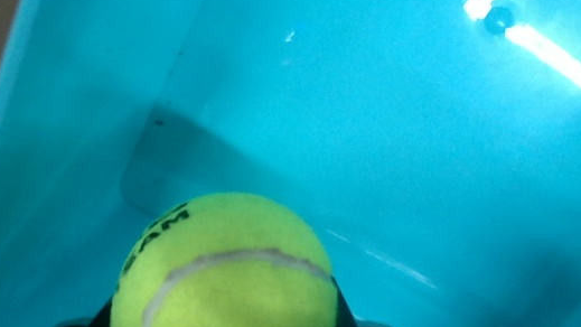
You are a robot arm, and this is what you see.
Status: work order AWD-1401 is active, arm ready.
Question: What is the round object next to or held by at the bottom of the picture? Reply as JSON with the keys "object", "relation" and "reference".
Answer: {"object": "ball", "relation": "between", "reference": "dark gripper fingers"}

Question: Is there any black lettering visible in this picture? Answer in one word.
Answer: Yes

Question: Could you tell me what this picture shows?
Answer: A yellow-green tennis ball with black lettering sits between dark gripper fingers, against a shiny blue surface that looks like the inside of a plastic container.

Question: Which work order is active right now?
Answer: AWD-1401

